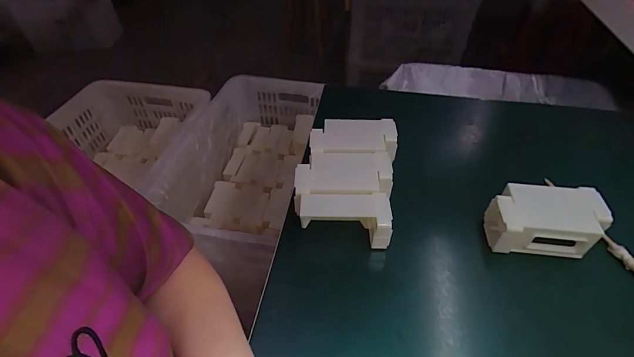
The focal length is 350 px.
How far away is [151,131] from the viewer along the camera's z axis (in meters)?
1.045

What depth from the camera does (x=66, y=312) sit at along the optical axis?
0.178 metres

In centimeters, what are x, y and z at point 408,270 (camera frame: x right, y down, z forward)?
(10.9, 11.0, 41.5)

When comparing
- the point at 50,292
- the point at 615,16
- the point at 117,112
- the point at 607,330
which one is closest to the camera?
the point at 50,292

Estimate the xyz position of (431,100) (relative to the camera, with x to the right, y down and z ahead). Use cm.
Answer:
(23.2, -15.7, 70.2)

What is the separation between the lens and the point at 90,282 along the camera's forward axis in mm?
193

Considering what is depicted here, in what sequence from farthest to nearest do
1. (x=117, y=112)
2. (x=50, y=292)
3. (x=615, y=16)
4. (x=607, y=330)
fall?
(x=117, y=112) > (x=615, y=16) > (x=607, y=330) > (x=50, y=292)

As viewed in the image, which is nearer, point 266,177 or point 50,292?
point 50,292

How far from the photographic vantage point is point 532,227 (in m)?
0.398

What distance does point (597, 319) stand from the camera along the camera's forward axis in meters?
0.407

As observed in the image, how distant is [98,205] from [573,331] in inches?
19.68

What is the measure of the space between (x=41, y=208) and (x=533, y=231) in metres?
0.450

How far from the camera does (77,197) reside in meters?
0.210

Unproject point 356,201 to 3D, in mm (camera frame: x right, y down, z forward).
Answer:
(48, 28, 423)

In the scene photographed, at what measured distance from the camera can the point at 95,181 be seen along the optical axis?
0.765ft

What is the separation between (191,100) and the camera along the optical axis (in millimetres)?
923

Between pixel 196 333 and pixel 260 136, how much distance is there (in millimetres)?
814

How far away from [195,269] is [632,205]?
748mm

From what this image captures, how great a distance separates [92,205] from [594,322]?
0.525m

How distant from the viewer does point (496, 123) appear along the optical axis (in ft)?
2.325

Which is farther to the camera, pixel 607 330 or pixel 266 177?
pixel 266 177

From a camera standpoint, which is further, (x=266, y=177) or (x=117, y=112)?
(x=117, y=112)

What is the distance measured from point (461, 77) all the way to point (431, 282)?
31.76 inches
